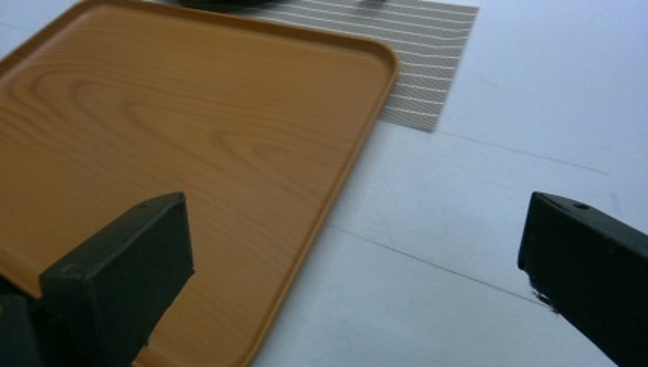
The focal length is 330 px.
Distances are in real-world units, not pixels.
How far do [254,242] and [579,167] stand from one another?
203 millimetres

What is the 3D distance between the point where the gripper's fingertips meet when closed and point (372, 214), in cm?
9.3

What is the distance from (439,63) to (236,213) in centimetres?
19.3

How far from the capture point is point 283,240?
0.648 ft

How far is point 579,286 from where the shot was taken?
0.075 m

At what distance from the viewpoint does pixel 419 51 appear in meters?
0.272

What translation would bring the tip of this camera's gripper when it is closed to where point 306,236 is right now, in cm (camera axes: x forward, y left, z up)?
(8.4, 1.9, -2.5)

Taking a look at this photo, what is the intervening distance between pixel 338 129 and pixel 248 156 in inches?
2.63

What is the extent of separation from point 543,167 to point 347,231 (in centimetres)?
12.8

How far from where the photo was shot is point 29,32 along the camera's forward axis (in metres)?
0.380

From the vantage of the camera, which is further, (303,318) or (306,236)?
(306,236)

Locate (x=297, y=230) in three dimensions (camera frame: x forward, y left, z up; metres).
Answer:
(0.200, 0.016, -0.028)

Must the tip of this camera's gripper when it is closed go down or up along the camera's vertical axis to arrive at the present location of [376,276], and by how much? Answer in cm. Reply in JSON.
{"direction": "down", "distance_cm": 4.5}

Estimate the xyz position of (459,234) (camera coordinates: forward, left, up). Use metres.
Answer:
(0.189, -0.077, -0.029)

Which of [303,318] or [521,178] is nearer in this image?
[303,318]

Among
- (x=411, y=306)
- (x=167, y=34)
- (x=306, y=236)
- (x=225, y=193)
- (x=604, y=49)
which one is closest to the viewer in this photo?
(x=411, y=306)

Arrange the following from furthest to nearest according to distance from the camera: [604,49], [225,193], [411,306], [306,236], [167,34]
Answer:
[167,34] → [604,49] → [225,193] → [306,236] → [411,306]

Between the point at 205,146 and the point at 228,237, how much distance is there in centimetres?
8.0

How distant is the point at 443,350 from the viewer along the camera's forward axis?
0.525ft

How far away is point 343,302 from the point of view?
0.178 meters

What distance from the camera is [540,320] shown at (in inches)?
6.37

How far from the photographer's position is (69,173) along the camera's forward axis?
0.823 ft

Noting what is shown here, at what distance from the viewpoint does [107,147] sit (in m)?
0.260

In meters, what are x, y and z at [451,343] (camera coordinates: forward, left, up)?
(0.161, -0.063, -0.078)

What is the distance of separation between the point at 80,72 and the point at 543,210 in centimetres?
39.0

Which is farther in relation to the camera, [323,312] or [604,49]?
[604,49]

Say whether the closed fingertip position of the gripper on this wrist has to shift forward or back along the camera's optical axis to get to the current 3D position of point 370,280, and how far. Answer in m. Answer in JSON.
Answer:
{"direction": "forward", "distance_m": 0.070}
